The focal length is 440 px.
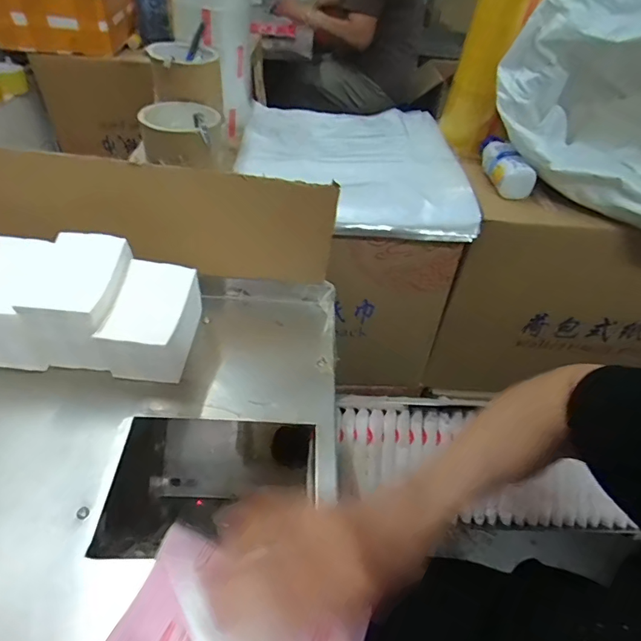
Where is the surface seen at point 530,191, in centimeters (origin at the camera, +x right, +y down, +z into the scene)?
(29.3, -17.9, 61.8)

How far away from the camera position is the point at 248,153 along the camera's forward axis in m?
0.672

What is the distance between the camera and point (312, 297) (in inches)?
21.72

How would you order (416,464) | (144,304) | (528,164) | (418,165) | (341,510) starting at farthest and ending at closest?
(418,165)
(528,164)
(416,464)
(144,304)
(341,510)

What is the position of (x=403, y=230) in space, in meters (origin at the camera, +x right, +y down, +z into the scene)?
(0.112, -0.121, 0.596)

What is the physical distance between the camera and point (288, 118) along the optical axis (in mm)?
789

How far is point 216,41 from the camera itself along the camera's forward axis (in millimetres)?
654

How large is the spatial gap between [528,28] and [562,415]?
1.493ft

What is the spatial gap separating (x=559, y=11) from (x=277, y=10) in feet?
4.793

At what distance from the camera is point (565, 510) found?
482 millimetres

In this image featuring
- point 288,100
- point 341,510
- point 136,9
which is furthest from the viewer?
point 288,100

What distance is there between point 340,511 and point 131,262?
1.038 feet

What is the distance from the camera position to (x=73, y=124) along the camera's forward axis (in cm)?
110.4

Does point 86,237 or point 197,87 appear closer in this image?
point 86,237

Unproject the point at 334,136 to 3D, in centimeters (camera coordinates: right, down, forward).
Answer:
(2.3, -31.5, 75.9)

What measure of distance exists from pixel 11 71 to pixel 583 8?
1.141 meters

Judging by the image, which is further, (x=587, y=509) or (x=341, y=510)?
(x=587, y=509)

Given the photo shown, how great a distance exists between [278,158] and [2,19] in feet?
2.572

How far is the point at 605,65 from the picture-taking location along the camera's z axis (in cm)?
70.6

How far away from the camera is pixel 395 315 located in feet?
2.406

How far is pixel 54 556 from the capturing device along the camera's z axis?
448 millimetres

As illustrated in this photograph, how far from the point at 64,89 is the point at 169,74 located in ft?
2.158

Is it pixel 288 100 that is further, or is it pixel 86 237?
pixel 288 100
